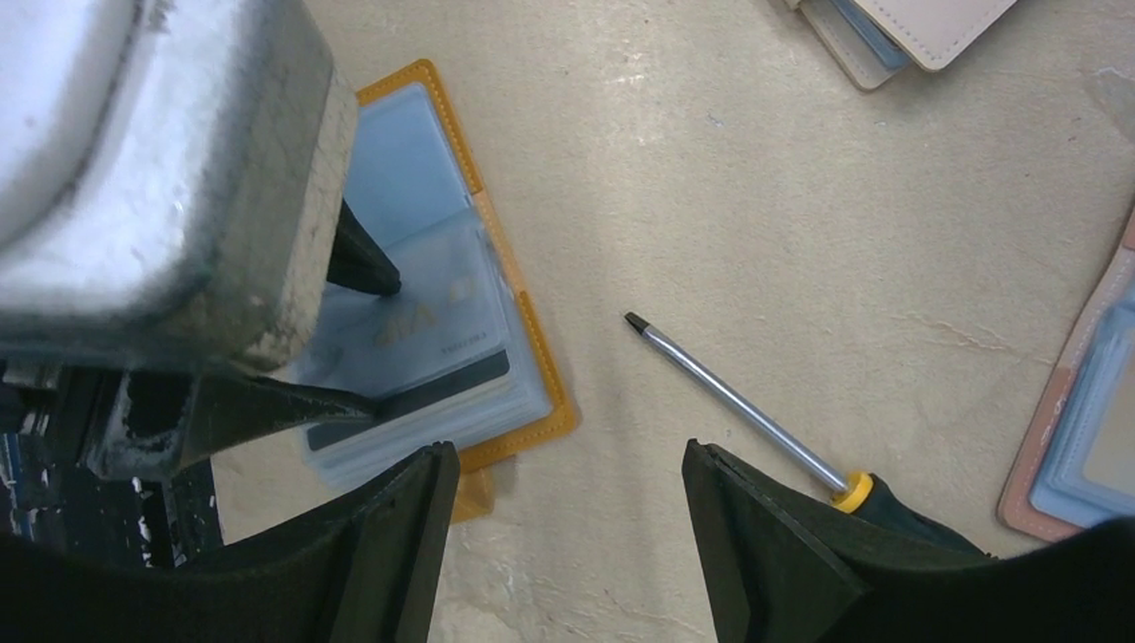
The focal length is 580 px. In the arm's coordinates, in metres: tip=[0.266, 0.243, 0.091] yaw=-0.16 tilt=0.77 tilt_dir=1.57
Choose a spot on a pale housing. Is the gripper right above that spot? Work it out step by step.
Pale housing: at (147, 148)
Going straight down, the gripper lands at: (604, 386)
Error right in the picture ≈ -0.018 m
Error up in the picture ≈ 0.046 m
Picture right, in the arm's axes = (cos(yaw), sin(yaw)) = (cos(-0.16), sin(-0.16)) = (0.987, -0.159)
Picture up, in the arm's axes = (-sin(yaw), cos(yaw)) = (0.159, 0.987)
Move = error right · picture right + error up · picture up = -0.018 · (0.987, -0.159) + 0.046 · (0.159, 0.987) = (-0.010, 0.048) m
Goal = tip + move = (0.266, 0.243) + (-0.010, 0.048) = (0.256, 0.291) m
Distance to move = √((-0.010)² + 0.048²) = 0.049 m
Lined up (within 0.02 m)? 0.049 ≥ 0.02, so no
